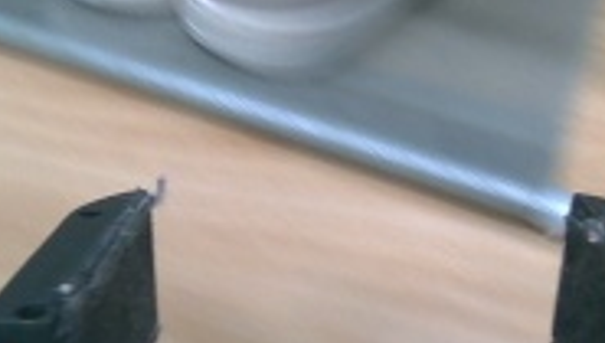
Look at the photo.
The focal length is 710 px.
Roughly how far is the point at [207, 272] from the point at [125, 207] in the actual scene in centimeters? Roughly is fine. Reply in plain English. -> The straight-line distance between the point at [207, 272] and the point at [125, 207] is 9 centimeters.
Can you tell if the point at [374, 197] is more than 9 centimeters away from the camera? Reply YES or NO. -> YES
Is the point at [515, 135] more distant from the camera than 10 centimeters? Reply YES or NO. -> YES
how far away is the point at [547, 233] from the camera in this shot
Use centimeters. Roughly is fine. Reply in plain English. -> Measured from the camera, the point at [547, 233] is 19 centimeters away.
Estimate the distance between the camera and the point at [86, 161]. Use centimeters. Roughly is fine. Reply in plain English. -> The camera sees the point at [86, 161] at a depth of 20 centimeters.
Compute the depth of the point at [207, 272] in camera coordinates. Use centimeters. Roughly is fine. Reply in plain English. -> From the lens, the point at [207, 272] is about 18 centimeters away.
Is the point at [125, 207] set back farther from the camera than the point at [259, 63]? Reply YES or NO. -> NO
